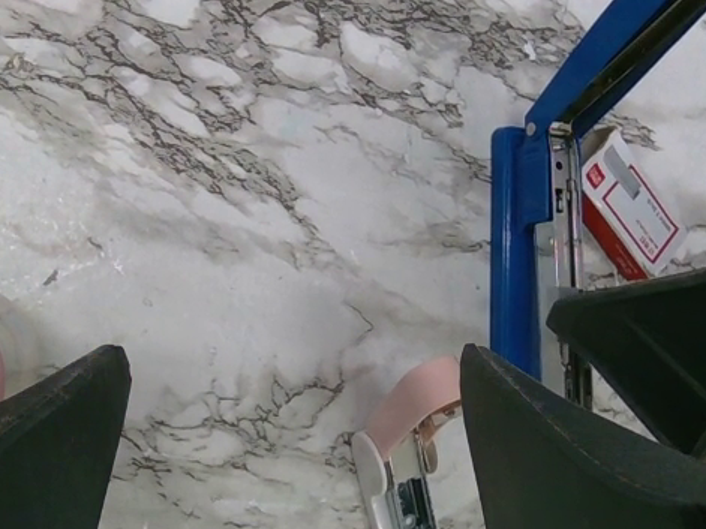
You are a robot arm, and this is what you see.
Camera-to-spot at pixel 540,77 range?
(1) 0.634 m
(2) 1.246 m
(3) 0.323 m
(3) 0.323 m
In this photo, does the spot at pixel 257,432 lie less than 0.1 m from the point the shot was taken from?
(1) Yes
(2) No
(2) No
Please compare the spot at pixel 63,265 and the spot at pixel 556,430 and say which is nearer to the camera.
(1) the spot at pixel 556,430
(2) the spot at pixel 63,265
(1) the spot at pixel 556,430
